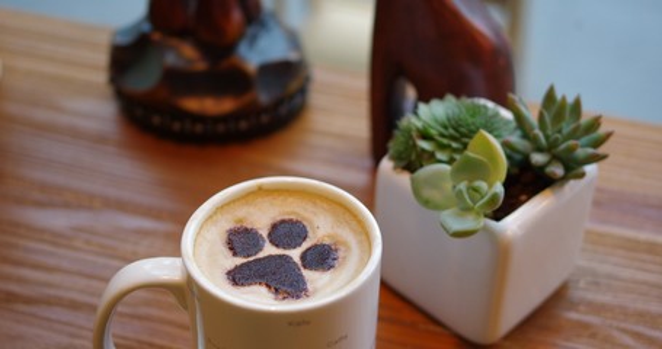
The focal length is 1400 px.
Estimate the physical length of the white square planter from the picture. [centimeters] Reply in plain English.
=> That's around 9.4 cm.
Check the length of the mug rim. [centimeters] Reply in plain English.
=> It measures roughly 8.8 cm.
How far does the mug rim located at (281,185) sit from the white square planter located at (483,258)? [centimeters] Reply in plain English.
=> It comes to 10.1 cm.
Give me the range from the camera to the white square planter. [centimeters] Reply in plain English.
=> It's about 65.5 cm away.
